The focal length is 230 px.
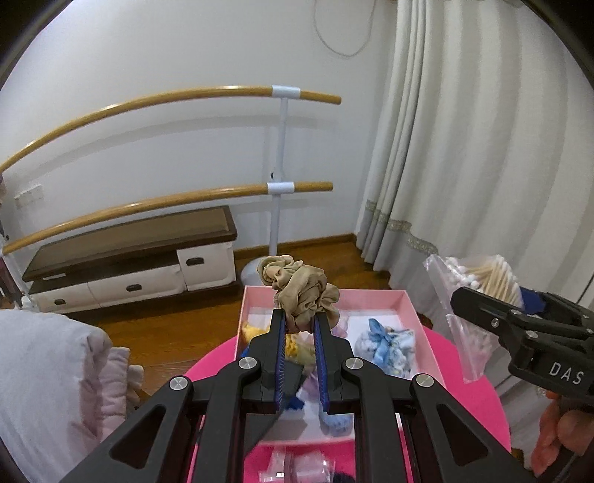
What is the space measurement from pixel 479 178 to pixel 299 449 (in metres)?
1.154

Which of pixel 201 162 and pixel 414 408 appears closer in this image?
pixel 414 408

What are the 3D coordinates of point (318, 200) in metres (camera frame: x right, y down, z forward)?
(0.148, -0.414, 1.611)

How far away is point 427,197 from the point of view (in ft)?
3.588

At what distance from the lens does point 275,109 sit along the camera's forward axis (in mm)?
1084

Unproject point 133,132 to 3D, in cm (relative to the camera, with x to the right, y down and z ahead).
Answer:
(-85.1, -66.0, 84.3)

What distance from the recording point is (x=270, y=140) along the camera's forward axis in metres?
1.200

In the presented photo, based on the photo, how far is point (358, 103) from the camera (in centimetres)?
121.8

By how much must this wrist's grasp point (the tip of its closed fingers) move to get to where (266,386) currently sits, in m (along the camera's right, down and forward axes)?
(-0.011, 0.010, -0.058)

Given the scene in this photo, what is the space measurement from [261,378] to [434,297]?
139.7 cm

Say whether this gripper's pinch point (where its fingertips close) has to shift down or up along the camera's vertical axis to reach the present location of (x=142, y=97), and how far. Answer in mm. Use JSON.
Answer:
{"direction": "up", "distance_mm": 676}

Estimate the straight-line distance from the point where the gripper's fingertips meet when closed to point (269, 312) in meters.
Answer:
0.276

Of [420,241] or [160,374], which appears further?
[420,241]

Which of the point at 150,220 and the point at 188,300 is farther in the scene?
the point at 188,300

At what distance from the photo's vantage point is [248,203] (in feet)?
4.632

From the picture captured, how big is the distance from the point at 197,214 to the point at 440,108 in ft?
4.848

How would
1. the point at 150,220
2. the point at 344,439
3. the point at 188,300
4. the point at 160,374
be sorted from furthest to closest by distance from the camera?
1. the point at 188,300
2. the point at 150,220
3. the point at 160,374
4. the point at 344,439

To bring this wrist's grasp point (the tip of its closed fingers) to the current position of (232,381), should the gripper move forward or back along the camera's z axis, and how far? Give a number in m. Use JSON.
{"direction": "back", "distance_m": 0.063}

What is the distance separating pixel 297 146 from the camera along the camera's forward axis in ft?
4.242

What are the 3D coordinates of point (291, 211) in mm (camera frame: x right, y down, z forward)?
(-43, -327, 1586)

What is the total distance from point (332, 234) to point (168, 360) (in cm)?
148.6

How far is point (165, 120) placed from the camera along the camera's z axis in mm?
893

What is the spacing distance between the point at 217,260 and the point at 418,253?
3.743 feet

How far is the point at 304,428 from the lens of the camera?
0.801 feet

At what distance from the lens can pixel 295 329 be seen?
0.398ft

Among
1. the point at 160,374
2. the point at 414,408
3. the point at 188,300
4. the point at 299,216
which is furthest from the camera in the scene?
the point at 299,216

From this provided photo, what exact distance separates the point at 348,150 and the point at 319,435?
1.565 meters
